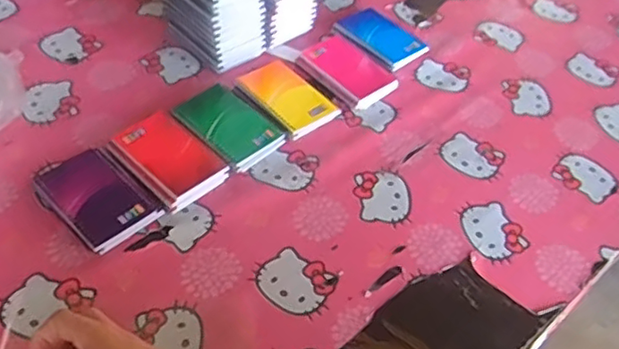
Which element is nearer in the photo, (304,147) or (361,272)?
(361,272)

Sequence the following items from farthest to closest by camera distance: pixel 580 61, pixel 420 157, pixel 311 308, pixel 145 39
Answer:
pixel 580 61, pixel 145 39, pixel 420 157, pixel 311 308

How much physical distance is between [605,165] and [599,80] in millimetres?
215

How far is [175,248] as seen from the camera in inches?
27.60

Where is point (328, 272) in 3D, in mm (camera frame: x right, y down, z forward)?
(22, 111, 701)

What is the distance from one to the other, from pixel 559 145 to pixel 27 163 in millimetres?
728

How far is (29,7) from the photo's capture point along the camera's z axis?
0.982 meters

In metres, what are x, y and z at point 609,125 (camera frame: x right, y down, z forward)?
(0.459, -0.075, 0.946)

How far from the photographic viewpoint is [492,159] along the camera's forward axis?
0.859 meters

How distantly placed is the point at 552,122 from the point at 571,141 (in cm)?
4.8

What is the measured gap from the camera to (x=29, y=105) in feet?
2.734

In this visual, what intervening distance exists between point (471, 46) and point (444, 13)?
98 millimetres

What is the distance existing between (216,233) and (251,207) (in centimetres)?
5.9

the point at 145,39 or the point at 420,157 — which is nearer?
the point at 420,157

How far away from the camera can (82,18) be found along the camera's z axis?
0.979 m

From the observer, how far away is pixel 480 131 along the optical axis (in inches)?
35.37

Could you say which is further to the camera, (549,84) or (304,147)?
(549,84)

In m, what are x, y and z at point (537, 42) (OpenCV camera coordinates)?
(0.390, -0.226, 1.059)

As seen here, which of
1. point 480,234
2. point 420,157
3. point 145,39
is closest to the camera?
point 480,234

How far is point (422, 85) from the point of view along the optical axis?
958 millimetres

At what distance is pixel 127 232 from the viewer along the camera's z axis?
70.1 cm

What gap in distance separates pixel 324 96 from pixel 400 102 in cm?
11.6

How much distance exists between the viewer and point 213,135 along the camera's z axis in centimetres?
79.8
